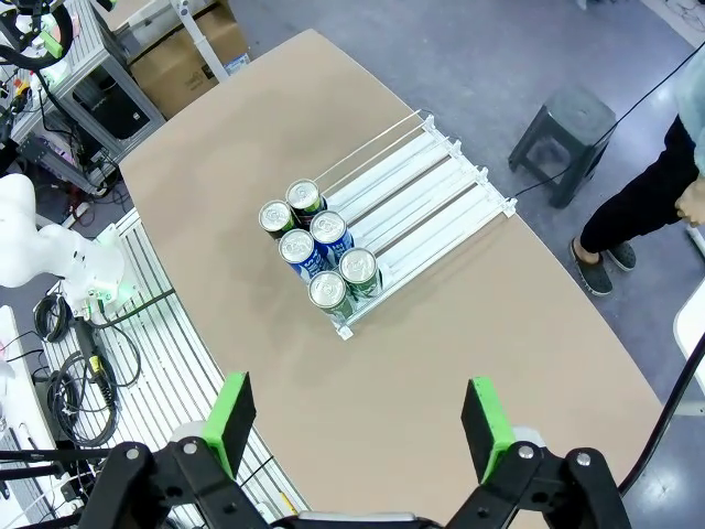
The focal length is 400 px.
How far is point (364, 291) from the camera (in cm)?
58.8
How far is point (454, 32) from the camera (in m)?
1.877
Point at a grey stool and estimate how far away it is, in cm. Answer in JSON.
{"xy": [574, 118], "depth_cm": 122.3}
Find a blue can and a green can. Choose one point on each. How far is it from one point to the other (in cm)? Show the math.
Blue can: at (300, 252), depth ≈ 55.7 cm
Green can: at (360, 274), depth ≈ 53.9 cm
Offset across the image ≈ 9.0 cm
Depth offset = 55.7 - 53.9 = 1.8 cm
Straight-line distance = sqrt(offset across the image^2 + depth offset^2) = sqrt(9.0^2 + 1.8^2) = 9.2 cm
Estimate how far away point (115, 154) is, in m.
1.767
